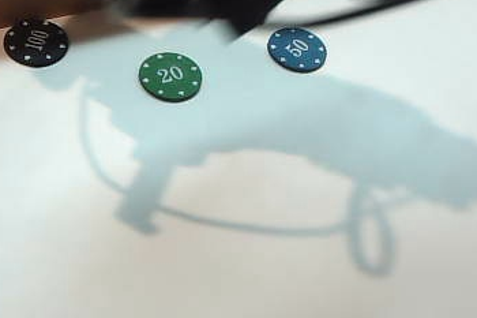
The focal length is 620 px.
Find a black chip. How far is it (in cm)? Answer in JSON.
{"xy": [36, 42], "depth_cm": 37.6}
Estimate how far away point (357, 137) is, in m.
0.36
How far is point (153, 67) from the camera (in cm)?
37.4
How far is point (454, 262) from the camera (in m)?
0.31
